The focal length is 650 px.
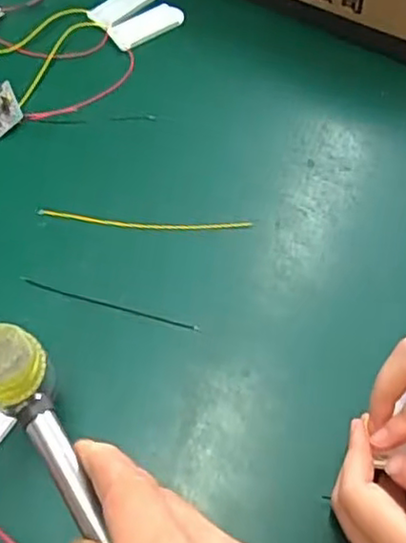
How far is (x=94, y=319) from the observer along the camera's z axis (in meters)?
0.38

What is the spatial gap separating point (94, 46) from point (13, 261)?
17.6 cm

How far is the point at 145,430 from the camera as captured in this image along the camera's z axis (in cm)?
35.7

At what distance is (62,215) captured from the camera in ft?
1.33

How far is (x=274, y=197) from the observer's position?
0.41m

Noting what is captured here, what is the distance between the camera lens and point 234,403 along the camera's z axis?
35.6 cm

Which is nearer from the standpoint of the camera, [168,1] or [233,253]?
[233,253]

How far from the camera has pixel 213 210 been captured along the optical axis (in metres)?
0.40

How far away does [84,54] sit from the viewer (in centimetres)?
46.6

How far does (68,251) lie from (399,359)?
0.658 feet

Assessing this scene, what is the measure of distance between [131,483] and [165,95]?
0.26 metres

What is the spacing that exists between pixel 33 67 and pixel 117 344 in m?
0.22

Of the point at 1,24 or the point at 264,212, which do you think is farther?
the point at 1,24

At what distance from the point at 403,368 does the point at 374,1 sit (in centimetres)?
25.0

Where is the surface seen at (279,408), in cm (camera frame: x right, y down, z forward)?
(4.1, 7.0, 35.3)

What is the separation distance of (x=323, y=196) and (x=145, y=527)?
23.2 cm

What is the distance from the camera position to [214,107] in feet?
1.40

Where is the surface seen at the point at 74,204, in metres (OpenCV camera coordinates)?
(-0.079, -0.043, 0.408)

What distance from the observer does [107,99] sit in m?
0.44

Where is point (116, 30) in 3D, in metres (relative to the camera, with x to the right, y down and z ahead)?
(-0.064, -0.179, 0.470)
